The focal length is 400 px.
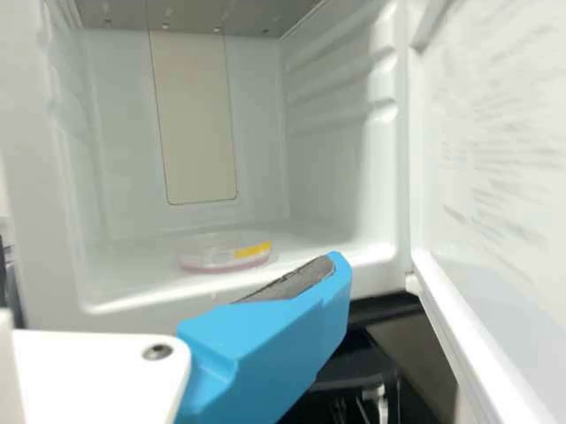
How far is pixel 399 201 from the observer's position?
35.8 centimetres

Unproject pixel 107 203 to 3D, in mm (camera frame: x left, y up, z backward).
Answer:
(242, 11, -552)

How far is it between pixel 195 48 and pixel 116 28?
102mm

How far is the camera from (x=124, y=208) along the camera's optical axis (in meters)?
0.555

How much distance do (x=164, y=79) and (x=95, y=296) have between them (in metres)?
0.344

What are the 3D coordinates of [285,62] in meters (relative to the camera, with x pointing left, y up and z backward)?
(-0.003, 0.211, -0.566)

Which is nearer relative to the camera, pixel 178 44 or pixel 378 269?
pixel 378 269

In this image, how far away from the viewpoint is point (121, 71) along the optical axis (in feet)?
1.748

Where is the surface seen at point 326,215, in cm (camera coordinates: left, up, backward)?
(-5.5, -0.5, -50.1)

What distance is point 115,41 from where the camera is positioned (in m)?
0.527

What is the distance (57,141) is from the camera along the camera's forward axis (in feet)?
0.890

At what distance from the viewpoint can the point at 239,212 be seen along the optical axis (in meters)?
0.593

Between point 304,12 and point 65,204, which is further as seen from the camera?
point 304,12

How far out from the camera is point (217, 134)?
571 mm

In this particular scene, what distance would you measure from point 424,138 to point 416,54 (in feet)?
0.233

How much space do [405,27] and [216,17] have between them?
262 millimetres

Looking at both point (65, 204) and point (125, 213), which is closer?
point (65, 204)

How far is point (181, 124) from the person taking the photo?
22.01 inches

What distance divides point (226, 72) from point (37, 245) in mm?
372

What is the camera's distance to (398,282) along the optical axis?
14.37 inches

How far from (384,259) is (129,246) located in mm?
311
